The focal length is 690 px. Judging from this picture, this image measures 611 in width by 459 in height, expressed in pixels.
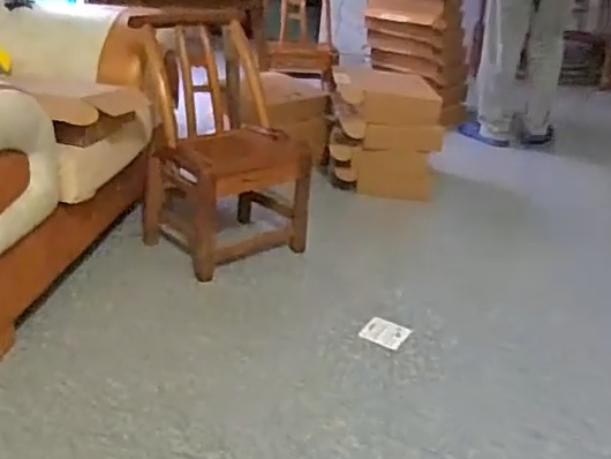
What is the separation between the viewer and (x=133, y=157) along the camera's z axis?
1841 mm

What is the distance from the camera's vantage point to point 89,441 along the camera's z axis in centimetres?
122.2

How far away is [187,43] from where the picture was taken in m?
1.923

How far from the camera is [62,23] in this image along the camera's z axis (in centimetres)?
199.4

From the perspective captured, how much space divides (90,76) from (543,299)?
4.773 feet

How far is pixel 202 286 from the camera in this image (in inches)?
68.99

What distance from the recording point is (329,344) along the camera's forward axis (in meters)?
1.585

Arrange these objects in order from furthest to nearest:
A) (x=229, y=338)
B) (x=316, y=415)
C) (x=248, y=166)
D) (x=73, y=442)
1. (x=248, y=166)
2. (x=229, y=338)
3. (x=316, y=415)
4. (x=73, y=442)

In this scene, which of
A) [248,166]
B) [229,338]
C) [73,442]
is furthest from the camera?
[248,166]

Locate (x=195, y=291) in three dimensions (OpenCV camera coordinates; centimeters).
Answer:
(-27.8, 14.9, 172.3)

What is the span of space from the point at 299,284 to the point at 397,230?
1.788ft

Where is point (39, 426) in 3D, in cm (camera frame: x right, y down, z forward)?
(-48.0, 35.0, 124.0)

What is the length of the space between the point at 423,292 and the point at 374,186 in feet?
2.134

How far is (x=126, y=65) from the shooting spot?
194.3cm

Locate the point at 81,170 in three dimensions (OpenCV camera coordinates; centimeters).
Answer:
(-52.0, -13.7, 154.6)

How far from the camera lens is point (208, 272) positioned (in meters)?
1.673

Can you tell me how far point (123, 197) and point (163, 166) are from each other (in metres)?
0.149

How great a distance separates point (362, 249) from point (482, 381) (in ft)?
1.924

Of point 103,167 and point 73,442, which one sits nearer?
point 73,442

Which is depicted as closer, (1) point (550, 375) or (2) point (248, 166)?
(1) point (550, 375)

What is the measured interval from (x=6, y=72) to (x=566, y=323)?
5.365ft

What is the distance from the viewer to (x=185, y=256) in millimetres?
1841
